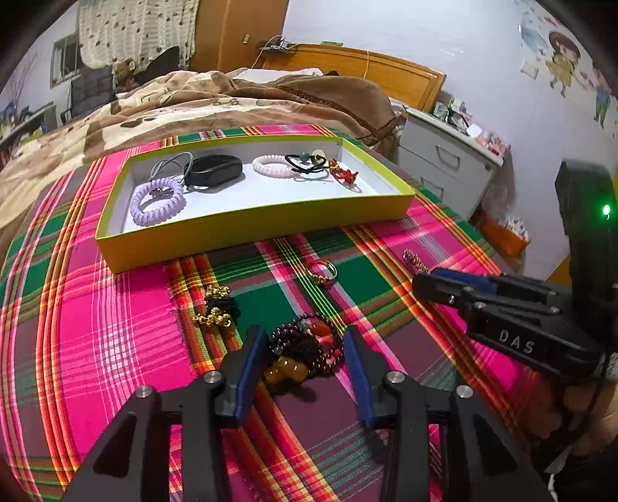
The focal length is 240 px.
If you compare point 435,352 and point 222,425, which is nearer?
point 222,425

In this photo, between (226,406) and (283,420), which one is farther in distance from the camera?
(283,420)

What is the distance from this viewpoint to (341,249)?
0.188m

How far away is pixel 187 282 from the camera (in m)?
0.142

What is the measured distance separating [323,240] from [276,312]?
7.8cm

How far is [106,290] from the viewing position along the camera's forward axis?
0.122 meters

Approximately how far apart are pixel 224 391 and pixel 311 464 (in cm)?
6.3

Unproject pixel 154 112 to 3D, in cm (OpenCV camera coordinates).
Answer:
(-57.5, -59.7, 61.0)

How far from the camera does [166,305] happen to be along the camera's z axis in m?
0.128

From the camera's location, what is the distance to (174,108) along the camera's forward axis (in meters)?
0.649

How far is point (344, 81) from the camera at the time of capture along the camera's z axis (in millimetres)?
709

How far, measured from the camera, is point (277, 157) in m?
0.267

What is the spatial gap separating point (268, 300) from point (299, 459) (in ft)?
0.312

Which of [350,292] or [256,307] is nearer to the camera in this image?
[256,307]

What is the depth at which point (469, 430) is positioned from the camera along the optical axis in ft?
0.148

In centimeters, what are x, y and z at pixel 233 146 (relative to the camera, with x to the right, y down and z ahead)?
(-8.6, -14.6, 24.3)

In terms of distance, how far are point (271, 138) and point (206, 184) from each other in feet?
0.357

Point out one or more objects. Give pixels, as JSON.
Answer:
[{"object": "gold-and-black chain ornament", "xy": [217, 305]}]
